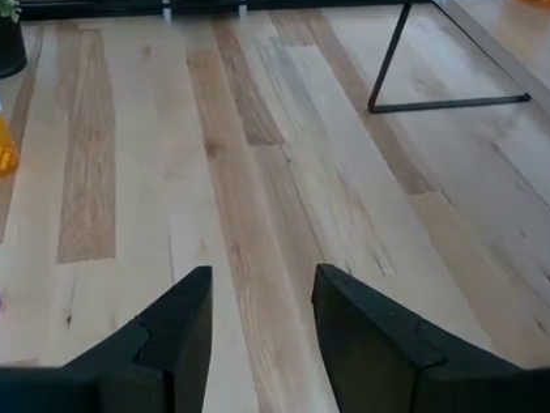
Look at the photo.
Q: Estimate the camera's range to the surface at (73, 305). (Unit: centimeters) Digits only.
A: 28.9
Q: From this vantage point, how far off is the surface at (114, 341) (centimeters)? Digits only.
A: 6.3
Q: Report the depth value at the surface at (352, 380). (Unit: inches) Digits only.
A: 3.2
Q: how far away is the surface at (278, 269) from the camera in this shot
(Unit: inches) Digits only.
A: 13.1
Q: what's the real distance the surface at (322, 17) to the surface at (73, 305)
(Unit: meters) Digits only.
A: 0.526
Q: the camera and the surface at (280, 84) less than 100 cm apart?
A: Yep.
